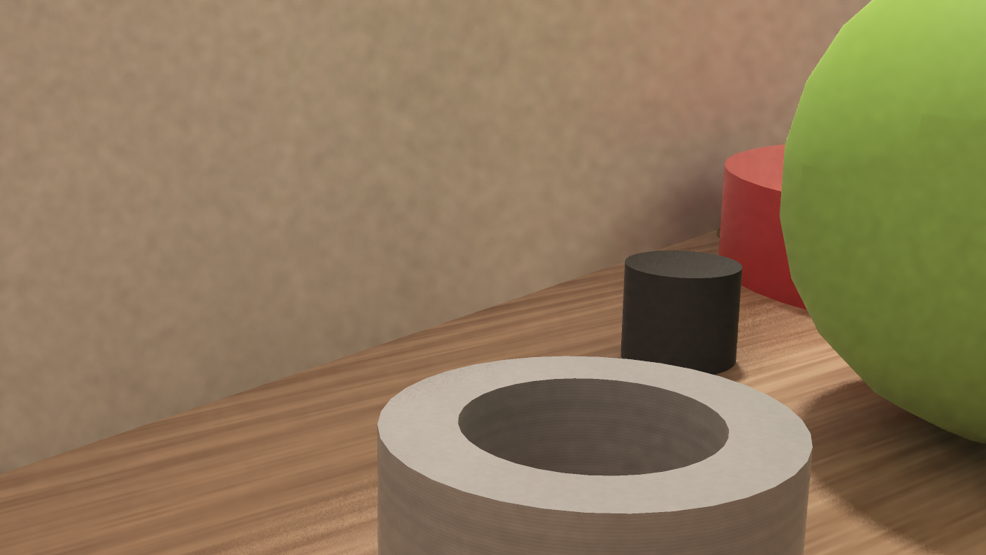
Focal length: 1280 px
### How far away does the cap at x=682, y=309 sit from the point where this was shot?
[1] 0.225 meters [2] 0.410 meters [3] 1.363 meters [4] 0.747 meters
[1] 0.225 meters

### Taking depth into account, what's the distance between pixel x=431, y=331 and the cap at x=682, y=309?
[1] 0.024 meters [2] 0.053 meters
[2] 0.053 meters

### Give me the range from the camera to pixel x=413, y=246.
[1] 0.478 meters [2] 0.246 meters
[2] 0.246 meters

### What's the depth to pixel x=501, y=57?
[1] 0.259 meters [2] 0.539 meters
[1] 0.259 meters

